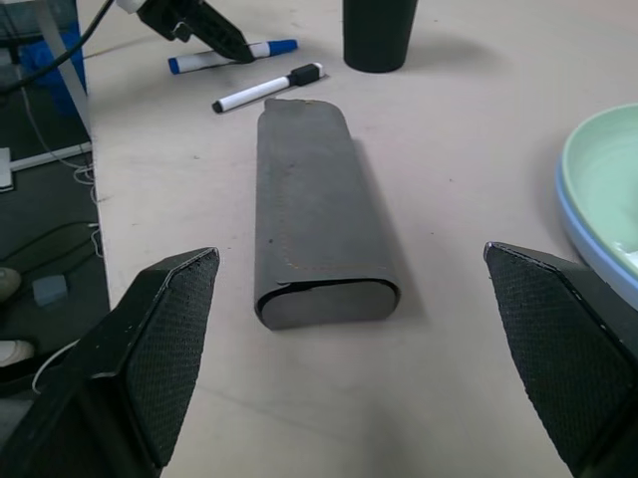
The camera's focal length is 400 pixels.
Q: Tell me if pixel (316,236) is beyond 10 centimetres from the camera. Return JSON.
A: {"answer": true}
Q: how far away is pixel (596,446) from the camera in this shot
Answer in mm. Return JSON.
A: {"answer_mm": 62}
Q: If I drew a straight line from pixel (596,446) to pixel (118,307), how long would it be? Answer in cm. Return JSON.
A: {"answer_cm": 8.2}
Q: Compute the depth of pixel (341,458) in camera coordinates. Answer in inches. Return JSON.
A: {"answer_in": 5.6}
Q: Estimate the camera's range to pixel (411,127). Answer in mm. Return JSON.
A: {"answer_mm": 299}
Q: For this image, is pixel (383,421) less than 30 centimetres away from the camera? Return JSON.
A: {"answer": true}
